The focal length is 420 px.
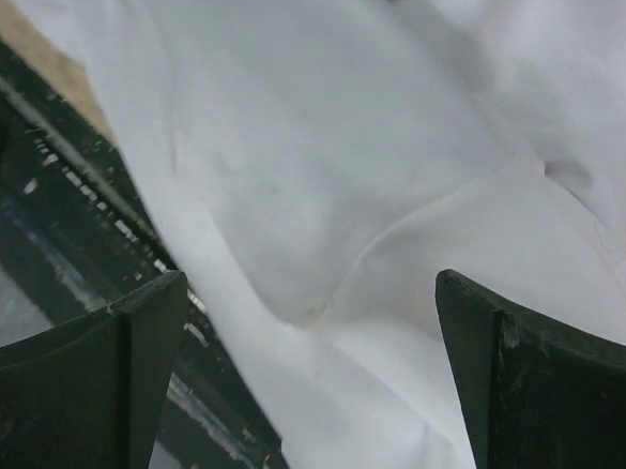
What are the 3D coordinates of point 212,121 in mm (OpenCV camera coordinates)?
(-45, -51, 188)

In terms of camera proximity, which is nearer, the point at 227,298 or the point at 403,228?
the point at 403,228

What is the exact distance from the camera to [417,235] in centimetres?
15.5

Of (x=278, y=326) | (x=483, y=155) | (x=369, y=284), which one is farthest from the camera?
(x=278, y=326)

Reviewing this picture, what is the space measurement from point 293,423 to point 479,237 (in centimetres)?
12.6

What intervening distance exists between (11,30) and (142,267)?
0.185 m

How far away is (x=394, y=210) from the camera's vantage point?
0.513 ft

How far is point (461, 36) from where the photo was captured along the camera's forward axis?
0.183 m

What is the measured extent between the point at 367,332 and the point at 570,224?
8.8cm

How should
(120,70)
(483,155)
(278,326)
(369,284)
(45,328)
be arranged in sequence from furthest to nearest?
(45,328) > (120,70) > (278,326) > (369,284) > (483,155)

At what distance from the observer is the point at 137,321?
107 mm

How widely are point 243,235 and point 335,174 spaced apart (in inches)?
2.20

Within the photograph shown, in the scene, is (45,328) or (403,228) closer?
(403,228)

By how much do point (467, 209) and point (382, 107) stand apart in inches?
1.89

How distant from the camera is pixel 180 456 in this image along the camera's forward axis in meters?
0.289

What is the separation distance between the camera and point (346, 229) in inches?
6.60

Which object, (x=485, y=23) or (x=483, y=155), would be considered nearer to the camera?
(x=483, y=155)

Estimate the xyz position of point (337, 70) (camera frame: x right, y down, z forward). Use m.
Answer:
(0.009, -0.063, 0.162)

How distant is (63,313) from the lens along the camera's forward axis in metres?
0.307

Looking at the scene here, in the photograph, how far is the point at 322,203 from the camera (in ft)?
0.551

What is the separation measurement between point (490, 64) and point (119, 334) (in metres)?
0.178

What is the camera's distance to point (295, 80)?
168 mm

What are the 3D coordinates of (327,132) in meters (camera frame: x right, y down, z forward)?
(0.006, -0.040, 0.163)
